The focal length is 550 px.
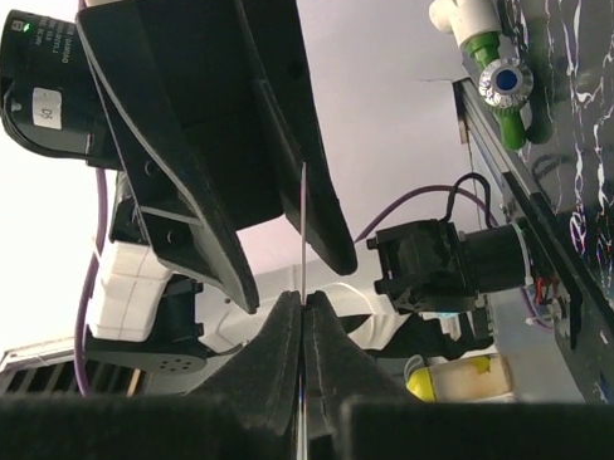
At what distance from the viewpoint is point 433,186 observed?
2.664ft

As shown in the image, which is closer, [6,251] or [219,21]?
[219,21]

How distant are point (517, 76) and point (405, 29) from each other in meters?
0.33

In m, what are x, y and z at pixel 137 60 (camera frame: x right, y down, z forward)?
(-0.060, -0.060, 0.192)

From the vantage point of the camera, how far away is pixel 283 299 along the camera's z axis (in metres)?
0.13

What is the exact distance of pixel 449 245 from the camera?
1.675 ft

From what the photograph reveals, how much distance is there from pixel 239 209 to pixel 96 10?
94 mm

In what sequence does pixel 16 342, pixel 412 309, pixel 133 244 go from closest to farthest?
pixel 133 244 → pixel 412 309 → pixel 16 342

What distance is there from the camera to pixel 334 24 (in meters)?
0.69

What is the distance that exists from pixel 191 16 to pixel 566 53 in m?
0.23

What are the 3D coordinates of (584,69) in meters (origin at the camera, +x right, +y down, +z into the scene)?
(0.154, -0.089, 0.301)

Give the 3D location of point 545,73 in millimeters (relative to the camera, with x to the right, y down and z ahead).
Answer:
(164, -108, 372)

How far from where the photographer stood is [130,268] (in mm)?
414

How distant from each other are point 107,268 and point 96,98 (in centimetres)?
17.4

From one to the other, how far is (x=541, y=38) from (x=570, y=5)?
0.07m

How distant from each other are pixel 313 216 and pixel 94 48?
0.317ft

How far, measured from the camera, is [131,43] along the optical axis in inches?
7.62

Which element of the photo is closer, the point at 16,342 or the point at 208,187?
the point at 208,187

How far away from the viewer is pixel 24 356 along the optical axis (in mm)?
1006

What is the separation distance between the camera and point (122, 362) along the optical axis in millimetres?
516

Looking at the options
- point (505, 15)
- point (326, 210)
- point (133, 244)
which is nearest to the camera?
point (326, 210)

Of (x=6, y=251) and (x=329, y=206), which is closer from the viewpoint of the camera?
(x=329, y=206)

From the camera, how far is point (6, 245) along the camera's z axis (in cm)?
88.9
